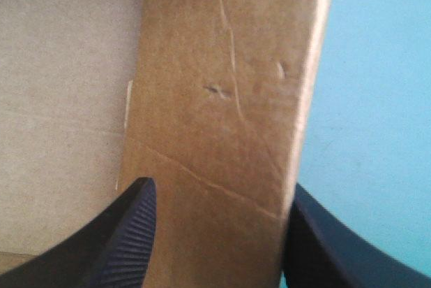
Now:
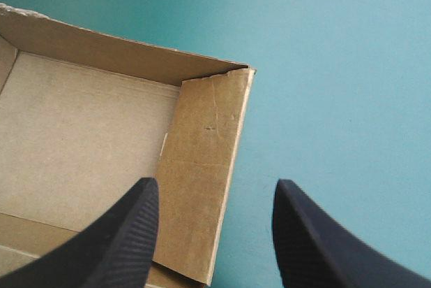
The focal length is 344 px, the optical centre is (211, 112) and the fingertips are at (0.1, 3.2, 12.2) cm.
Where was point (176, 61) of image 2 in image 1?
out of view
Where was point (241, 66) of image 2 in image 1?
out of view
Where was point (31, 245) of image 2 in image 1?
out of view
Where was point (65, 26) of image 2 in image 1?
out of view
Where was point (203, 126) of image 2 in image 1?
[201, 82]
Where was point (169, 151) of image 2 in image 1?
[138, 124]
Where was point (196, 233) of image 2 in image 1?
out of view
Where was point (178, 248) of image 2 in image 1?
out of view
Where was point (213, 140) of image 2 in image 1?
[227, 125]
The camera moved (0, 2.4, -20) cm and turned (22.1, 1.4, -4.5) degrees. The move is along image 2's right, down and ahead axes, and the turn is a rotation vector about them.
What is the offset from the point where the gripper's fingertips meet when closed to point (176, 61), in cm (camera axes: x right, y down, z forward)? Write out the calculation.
Same point in image 1: out of view, so can't triangulate
Depth ≈ 33.4 cm
Right of the camera = (x - centre x) · depth / focal length = (176 - 211) · 33.4 / 344 = -3.4 cm
Down from the camera = (y - centre y) · depth / focal length = (61 - 112) · 33.4 / 344 = -5.0 cm
From the fingertips = (right, down, depth) - fingertips = (-3.4, -5.0, 33.4) - (0.1, 3.2, 12.2) = (-3.5, -8.2, 21.2) cm
Between the fingers? no
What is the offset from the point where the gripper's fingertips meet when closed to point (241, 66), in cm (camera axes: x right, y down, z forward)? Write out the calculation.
Same point in image 1: out of view, so can't triangulate
Depth ≈ 30.9 cm
Right of the camera = (x - centre x) · depth / focal length = (241 - 211) · 30.9 / 344 = 2.7 cm
Down from the camera = (y - centre y) · depth / focal length = (66 - 112) · 30.9 / 344 = -4.1 cm
From the fingertips = (right, down, depth) - fingertips = (2.7, -4.1, 30.9) - (0.1, 3.2, 12.2) = (2.6, -7.3, 18.7) cm
Between the fingers? no
